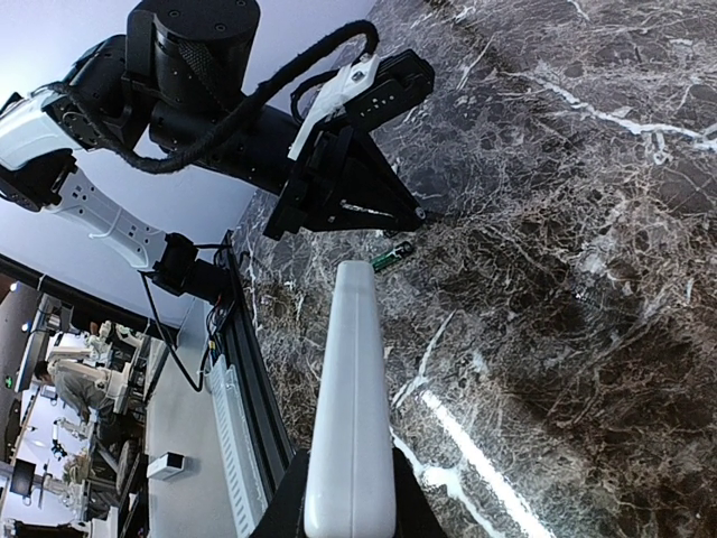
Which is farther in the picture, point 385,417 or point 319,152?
point 319,152

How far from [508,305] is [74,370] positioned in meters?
1.50

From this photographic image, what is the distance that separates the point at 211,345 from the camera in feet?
1.92

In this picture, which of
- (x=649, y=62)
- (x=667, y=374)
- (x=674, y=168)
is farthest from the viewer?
(x=649, y=62)

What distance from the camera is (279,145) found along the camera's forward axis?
23.4 centimetres

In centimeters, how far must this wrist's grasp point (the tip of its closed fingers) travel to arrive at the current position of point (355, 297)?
5.8

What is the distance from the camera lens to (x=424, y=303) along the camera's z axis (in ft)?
0.82

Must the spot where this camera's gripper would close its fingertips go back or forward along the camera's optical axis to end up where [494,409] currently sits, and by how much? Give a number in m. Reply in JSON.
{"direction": "forward", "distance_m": 0.084}

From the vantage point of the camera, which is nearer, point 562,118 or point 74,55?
point 562,118

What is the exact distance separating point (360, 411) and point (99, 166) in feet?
2.65

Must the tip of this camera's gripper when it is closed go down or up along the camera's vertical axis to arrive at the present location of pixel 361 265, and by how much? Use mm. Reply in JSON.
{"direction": "up", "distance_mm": 54}

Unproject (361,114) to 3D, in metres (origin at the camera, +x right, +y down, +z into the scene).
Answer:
(0.007, -0.087, 0.203)

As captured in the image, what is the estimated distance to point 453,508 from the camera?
16.9 cm

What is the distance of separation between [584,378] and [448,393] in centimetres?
8.0

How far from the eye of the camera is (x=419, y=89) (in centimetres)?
18.4

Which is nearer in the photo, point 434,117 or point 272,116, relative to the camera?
point 272,116

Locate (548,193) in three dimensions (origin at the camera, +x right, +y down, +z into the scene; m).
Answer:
(0.116, -0.045, 0.199)

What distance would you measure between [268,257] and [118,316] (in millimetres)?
501

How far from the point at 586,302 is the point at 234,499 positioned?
0.37 m

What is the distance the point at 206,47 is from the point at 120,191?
2.211ft

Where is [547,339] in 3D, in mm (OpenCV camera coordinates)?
(98, 34, 170)

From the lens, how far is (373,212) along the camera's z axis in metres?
0.28

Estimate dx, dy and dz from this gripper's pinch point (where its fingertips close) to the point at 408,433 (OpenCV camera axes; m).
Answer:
(0.036, 0.047, 0.123)

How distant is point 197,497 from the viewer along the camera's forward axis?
1.390 feet

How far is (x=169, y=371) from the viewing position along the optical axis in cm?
78.7

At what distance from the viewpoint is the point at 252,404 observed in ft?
1.30

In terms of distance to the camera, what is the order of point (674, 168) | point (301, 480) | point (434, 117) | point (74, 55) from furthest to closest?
point (74, 55)
point (434, 117)
point (674, 168)
point (301, 480)
